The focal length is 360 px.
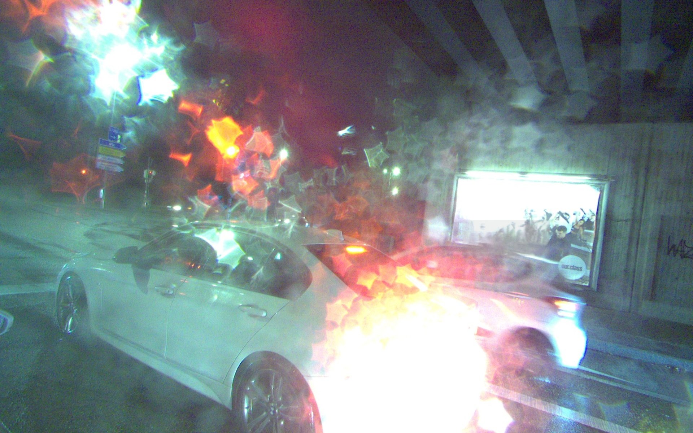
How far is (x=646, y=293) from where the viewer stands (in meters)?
8.61

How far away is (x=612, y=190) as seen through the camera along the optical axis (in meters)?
9.02

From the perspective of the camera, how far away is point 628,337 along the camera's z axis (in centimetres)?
648

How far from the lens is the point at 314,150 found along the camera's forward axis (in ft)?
97.9

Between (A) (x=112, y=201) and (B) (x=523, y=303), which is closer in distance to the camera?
(B) (x=523, y=303)

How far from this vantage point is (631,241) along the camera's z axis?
8835mm

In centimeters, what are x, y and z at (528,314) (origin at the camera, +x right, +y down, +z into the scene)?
(220, 103, 434)

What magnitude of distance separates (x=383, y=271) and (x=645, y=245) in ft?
28.9

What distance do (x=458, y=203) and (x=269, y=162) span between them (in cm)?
5552

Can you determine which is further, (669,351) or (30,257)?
(30,257)

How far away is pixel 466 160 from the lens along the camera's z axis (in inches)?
425

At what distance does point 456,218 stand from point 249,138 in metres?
57.6

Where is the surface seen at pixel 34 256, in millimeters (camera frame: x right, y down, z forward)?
(-6592, 606, 7498)

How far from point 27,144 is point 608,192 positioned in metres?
66.1

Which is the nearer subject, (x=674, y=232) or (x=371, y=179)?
(x=674, y=232)

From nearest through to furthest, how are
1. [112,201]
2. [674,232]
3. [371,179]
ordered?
[674,232]
[371,179]
[112,201]

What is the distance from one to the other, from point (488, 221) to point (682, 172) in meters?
4.41

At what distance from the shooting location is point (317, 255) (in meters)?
2.51

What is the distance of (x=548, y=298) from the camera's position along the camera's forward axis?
4302mm

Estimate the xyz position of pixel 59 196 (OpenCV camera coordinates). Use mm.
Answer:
(-32367, -3225, 39937)

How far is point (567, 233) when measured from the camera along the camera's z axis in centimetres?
935

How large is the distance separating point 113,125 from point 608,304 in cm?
2882

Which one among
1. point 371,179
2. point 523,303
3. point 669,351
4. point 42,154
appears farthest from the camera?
point 42,154
